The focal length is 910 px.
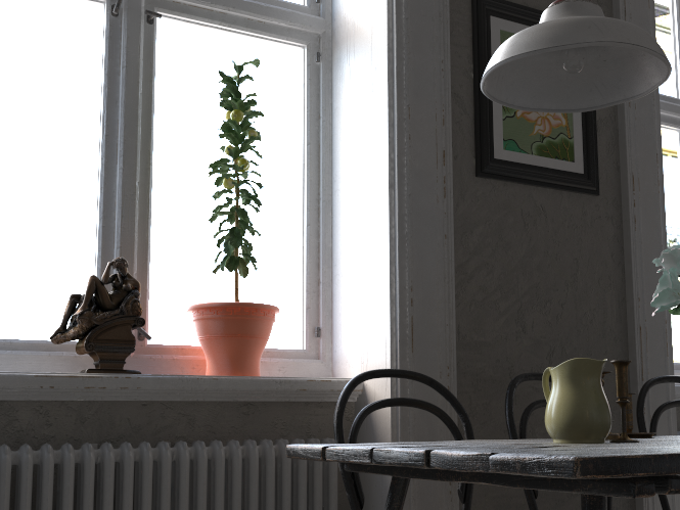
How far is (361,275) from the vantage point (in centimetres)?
280

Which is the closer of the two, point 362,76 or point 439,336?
point 439,336

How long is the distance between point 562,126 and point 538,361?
813mm

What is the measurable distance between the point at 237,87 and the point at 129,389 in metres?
0.98

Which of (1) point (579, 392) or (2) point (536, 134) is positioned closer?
(1) point (579, 392)

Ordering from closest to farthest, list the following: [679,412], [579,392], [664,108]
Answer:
[579,392], [679,412], [664,108]

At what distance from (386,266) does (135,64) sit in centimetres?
97

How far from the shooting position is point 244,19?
3.01 meters

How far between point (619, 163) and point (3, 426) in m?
2.16

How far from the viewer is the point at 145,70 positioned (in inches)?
111

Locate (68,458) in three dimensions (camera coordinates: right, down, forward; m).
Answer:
(-0.67, 0.50, 2.26)

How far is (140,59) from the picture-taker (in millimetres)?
2795

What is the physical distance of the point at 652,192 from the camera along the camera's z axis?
319 centimetres

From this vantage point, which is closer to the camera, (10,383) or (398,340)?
(10,383)

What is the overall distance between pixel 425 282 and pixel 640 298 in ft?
2.91

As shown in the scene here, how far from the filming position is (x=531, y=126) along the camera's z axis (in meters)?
2.99

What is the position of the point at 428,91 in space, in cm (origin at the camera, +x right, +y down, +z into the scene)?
(27, -50, 279)

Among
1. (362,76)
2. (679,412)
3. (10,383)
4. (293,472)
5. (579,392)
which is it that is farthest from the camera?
(679,412)

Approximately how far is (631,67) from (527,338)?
1158 millimetres

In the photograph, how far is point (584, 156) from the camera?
3082 millimetres

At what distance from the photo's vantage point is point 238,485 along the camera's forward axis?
2.44m

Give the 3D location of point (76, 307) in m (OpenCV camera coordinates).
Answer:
(-0.71, 0.14, 2.49)

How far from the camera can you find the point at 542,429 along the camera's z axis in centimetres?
282
